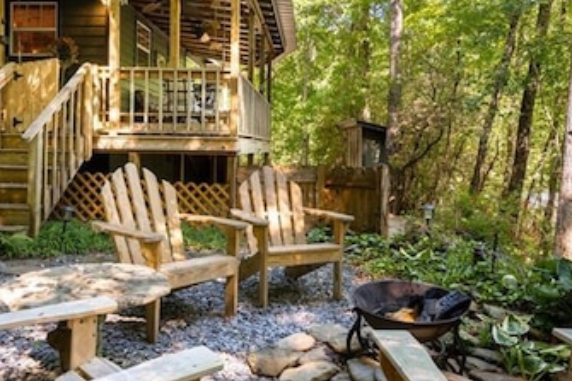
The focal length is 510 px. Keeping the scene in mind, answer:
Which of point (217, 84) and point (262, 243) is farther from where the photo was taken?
point (217, 84)

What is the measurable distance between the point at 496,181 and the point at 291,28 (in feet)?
25.0

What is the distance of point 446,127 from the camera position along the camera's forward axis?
9.69 metres

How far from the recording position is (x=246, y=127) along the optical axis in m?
7.94

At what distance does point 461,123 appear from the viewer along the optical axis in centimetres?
1025

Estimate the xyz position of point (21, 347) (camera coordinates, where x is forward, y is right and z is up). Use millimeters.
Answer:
(3403, -1694, -994)

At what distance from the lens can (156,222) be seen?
13.6 ft

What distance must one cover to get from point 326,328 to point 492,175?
1284 centimetres

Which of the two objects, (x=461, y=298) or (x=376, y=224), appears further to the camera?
(x=376, y=224)

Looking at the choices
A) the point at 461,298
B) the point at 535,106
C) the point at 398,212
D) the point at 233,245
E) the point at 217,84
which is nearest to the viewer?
the point at 461,298

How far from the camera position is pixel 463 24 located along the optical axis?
375 inches

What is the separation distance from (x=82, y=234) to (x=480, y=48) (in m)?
7.65

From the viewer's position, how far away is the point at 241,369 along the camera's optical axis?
3273 mm

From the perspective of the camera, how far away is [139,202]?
4046 millimetres

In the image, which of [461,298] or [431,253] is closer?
[461,298]

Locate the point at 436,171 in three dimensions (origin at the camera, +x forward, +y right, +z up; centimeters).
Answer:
(1035, 306, 41)

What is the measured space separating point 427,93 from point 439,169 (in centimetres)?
165

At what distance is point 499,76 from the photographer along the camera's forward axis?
9.58 m

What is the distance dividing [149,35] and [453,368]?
10254 millimetres

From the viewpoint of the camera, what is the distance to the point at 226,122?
740 centimetres

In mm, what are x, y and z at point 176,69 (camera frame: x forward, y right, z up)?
(6965, -1496, 1680)

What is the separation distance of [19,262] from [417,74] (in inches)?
306

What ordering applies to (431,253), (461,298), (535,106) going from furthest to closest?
(535,106)
(431,253)
(461,298)
